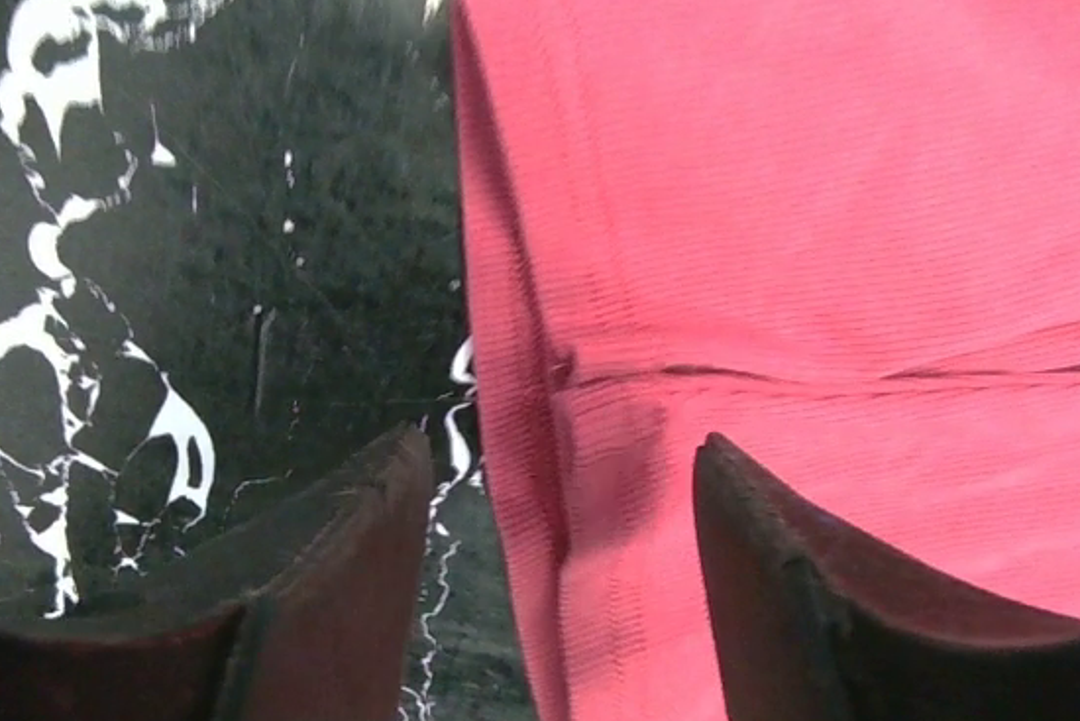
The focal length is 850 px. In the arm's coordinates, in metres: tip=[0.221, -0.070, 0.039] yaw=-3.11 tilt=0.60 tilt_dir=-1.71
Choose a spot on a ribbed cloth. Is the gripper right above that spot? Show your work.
Ribbed cloth: at (943, 211)
Where the gripper would land: (550, 418)
Offset right in the picture ~ 0.072 m
Offset up in the picture ~ 0.040 m
Picture right, in the arm's axes = (cos(yaw), sin(yaw)) = (cos(-3.11), sin(-3.11)) = (-1.000, -0.032)
Picture up, in the arm's axes = (-sin(yaw), cos(yaw)) = (0.032, -1.000)
Move = offset right * picture right + offset up * picture up = 0.072 * (-1.000, -0.032) + 0.040 * (0.032, -1.000) = (-0.071, -0.042) m
Goal = tip + move = (0.221, -0.070) + (-0.071, -0.042) = (0.150, -0.112) m
Length of the move = sqrt((-0.071)**2 + (-0.042)**2) = 0.082 m
Lined up (within 0.02 m)? 0.082 >= 0.02, so no
